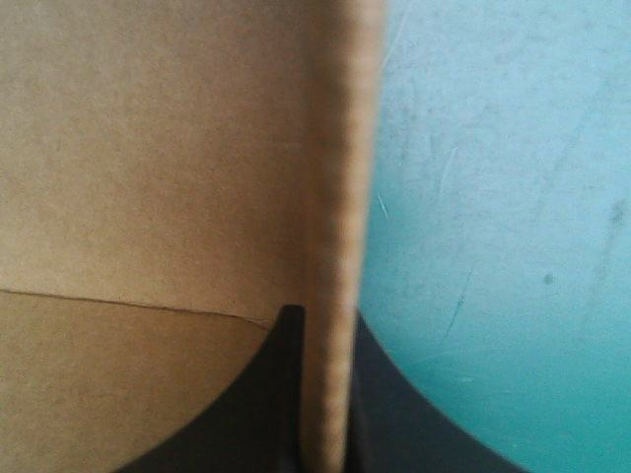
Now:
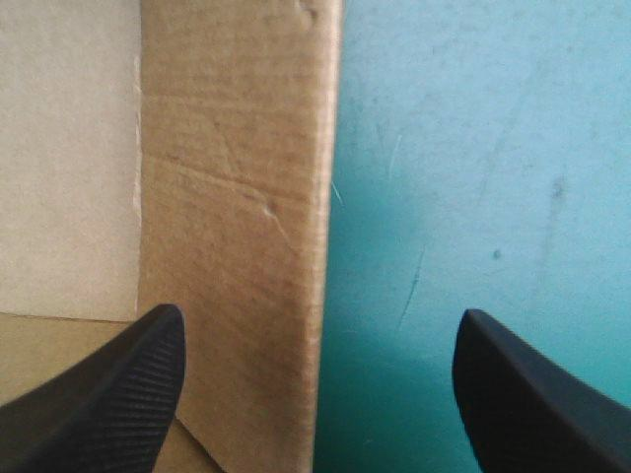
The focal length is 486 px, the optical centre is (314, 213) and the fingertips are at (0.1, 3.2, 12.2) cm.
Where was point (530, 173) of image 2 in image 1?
[590, 195]
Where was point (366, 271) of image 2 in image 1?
[410, 290]
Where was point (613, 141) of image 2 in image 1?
out of view
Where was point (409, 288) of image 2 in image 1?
[453, 309]
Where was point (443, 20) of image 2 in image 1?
[509, 27]
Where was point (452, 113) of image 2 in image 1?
[511, 128]
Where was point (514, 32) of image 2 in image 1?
[583, 44]
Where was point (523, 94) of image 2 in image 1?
[588, 110]
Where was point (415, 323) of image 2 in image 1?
[457, 346]
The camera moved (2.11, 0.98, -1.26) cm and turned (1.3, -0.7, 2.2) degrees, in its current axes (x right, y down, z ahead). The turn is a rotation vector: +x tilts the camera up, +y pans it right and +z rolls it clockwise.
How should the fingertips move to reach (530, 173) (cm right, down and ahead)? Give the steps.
In image 1: (590, 195)
Lens distortion: small
With the camera's turn undone = (590, 195) rotated by (-1.3, 0.7, -2.2) degrees = (597, 195)
Shift in x = 597 - 530 = 67 px
Pixels from centre = 597 - 314 = 283 px
Depth = (focal length × move right - pixels from centre × move ahead) / shift = (486 × 2.11 - 283 × (-1.26)) / 67 = (1025.46 - (-356.58)) / 67 = 1382.04 / 67 = 20.6 cm
Right of the camera = (x - centre x) × depth / focal length = (530 - 314) × 20.6 / 486 = 9.2 cm
Down from the camera = (y - centre y) × depth / focal length = (173 - 213) × 20.6 / 486 = -1.7 cm
From the fingertips = (right, down, depth) - fingertips = (9.2, -1.7, 20.6) - (0.1, 3.2, 12.2) = (9.1, -4.9, 8.4) cm
Between the fingers? no
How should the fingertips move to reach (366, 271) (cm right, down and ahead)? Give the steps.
In image 1: (410, 290)
Lens distortion: small
With the camera's turn undone = (410, 290) rotated by (-1.3, 0.7, -2.2) degrees = (420, 298)
Shift in x = 420 - 366 = 54 px
Pixels from centre = 420 - 314 = 106 px
Depth = (focal length × move right - pixels from centre × move ahead) / shift = (486 × 2.11 - 106 × (-1.26)) / 54 = (1025.46 - (-133.56)) / 54 = 1159.02 / 54 = 21.5 cm
Right of the camera = (x - centre x) × depth / focal length = (366 - 314) × 21.5 / 486 = 2.3 cm
Down from the camera = (y - centre y) × depth / focal length = (271 - 213) × 21.5 / 486 = 2.6 cm
From the fingertips = (right, down, depth) - fingertips = (2.3, 2.6, 21.5) - (0.1, 3.2, 12.2) = (2.2, -0.6, 9.3) cm
Between the fingers? no
